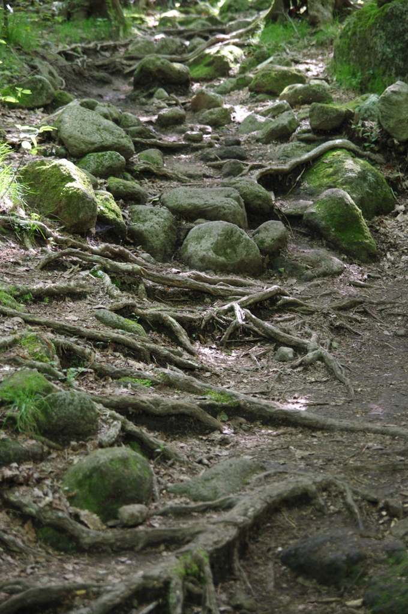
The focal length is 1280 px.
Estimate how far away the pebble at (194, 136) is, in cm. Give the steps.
Opposite edges: (183, 135), (203, 137)
Actual size ~ 14.1 cm
Apparent size = sqrt((203 - 183)**2 + (137 - 135)**2) = 20 px
Depth = focal length * actual size / apparent size = 1280 * 14.1 / 20 = 902.4 cm
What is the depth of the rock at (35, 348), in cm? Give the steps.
Opposite edges: (18, 342), (57, 356)
Actual size ~ 15.4 cm
Apparent size = sqrt((57 - 18)**2 + (356 - 342)**2) = 41 px
Depth = focal length * actual size / apparent size = 1280 * 15.4 / 41 = 480.8 cm
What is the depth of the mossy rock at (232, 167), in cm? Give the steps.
Opposite edges: (221, 168), (244, 168)
Actual size ~ 14.8 cm
Apparent size = 244 - 221 = 23 px
Depth = focal length * actual size / apparent size = 1280 * 14.8 / 23 = 823.7 cm
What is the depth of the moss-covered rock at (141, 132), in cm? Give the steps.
Opposite edges: (126, 132), (155, 133)
Actual size ~ 21.8 cm
Apparent size = sqrt((155 - 126)**2 + (133 - 132)**2) = 29 px
Depth = focal length * actual size / apparent size = 1280 * 21.8 / 29 = 962.2 cm
